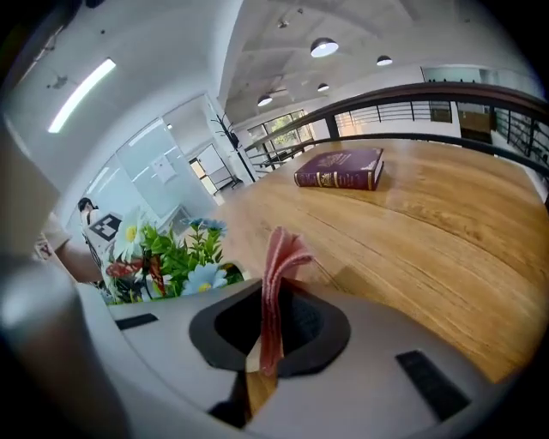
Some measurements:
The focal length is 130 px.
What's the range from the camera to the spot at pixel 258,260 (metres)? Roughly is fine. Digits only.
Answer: 0.23
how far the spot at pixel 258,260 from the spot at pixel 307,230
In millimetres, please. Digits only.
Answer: 106
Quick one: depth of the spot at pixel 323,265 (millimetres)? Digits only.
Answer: 169
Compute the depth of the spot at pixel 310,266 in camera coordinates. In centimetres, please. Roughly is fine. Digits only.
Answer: 18
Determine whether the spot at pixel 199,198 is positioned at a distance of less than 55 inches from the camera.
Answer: no
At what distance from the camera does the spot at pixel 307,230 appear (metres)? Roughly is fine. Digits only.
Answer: 0.23
